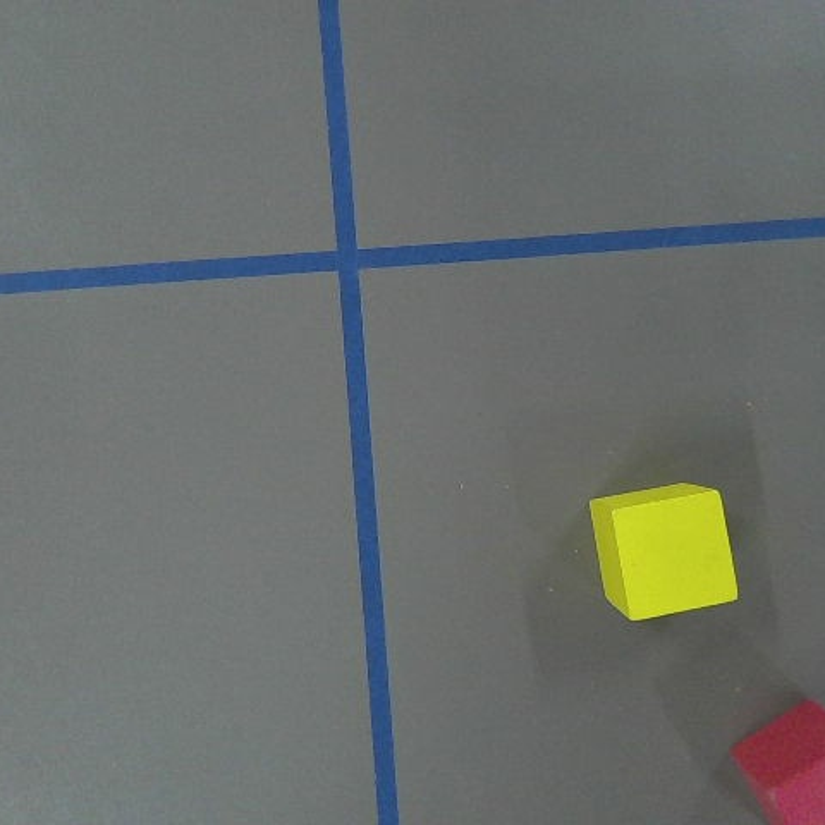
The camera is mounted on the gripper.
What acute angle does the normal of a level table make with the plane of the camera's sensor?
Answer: 88°
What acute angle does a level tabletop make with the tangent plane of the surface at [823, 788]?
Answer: 5°
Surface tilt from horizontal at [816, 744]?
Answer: 89°
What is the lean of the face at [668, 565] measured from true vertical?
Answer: 89°
